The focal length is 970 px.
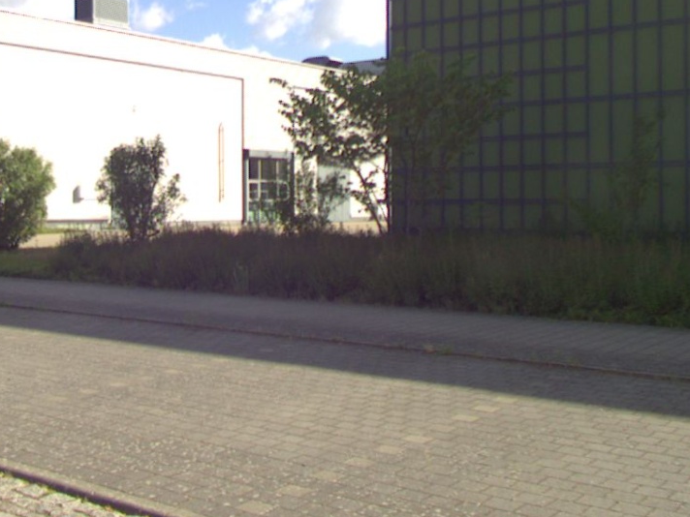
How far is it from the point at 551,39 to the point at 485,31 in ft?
4.29

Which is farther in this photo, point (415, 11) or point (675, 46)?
point (415, 11)

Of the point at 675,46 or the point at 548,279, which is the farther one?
the point at 675,46

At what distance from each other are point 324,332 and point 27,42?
102ft

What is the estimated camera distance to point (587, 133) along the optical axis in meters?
18.6

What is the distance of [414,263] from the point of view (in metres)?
12.5

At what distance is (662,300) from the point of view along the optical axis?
11.0m

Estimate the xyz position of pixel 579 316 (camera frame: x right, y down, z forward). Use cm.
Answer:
(241, 57, 1118)

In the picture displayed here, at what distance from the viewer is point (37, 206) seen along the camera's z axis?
2249 centimetres

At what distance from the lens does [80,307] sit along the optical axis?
37.8 feet

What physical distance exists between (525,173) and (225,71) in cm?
3043

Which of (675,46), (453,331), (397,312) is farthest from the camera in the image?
(675,46)

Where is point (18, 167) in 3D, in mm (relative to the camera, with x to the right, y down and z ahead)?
(-7631, -2031, 21747)

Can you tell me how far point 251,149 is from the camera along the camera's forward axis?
4916cm

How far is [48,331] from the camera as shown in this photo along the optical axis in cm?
962

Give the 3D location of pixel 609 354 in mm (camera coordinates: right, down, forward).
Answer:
(2051, 730, 8462)

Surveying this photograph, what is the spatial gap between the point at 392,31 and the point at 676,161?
5.97 m

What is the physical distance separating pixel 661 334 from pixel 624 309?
4.87 ft

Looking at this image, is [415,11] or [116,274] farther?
[415,11]

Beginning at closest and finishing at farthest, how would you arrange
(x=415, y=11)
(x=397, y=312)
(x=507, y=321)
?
(x=507, y=321)
(x=397, y=312)
(x=415, y=11)

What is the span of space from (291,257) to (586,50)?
26.0 ft

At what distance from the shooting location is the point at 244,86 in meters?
48.5

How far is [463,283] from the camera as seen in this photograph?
12.4 meters
